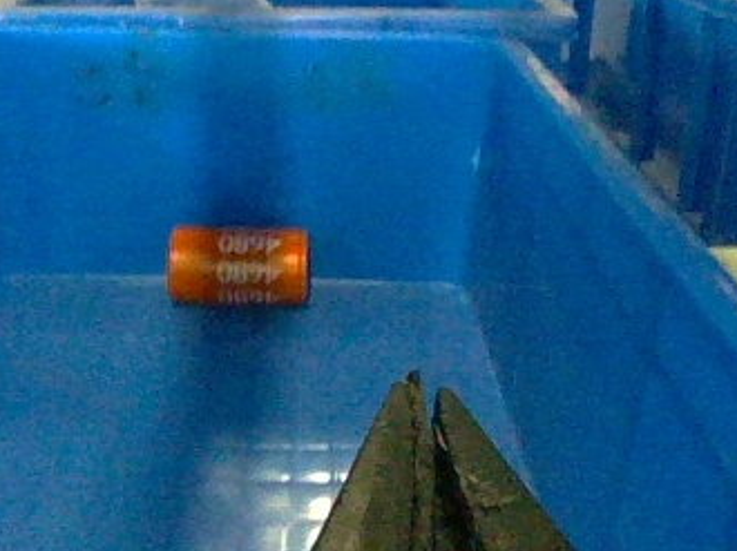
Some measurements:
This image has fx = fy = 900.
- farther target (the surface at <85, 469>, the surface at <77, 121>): surface at <77, 121>
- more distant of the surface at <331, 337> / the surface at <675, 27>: surface at <675, 27>
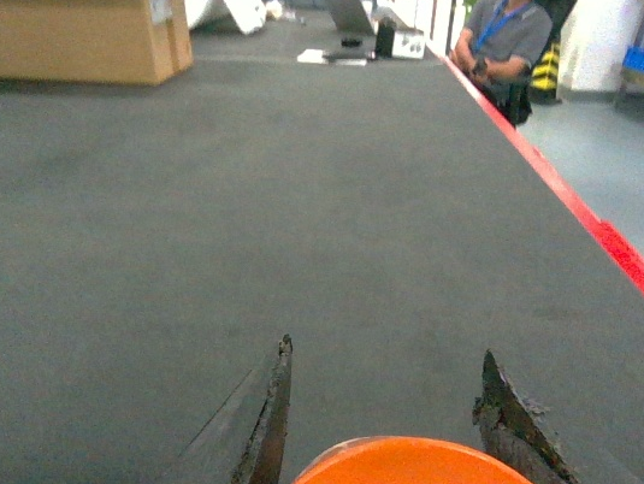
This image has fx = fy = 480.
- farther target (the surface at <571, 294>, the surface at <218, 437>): surface at <571, 294>
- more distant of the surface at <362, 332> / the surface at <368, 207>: surface at <368, 207>
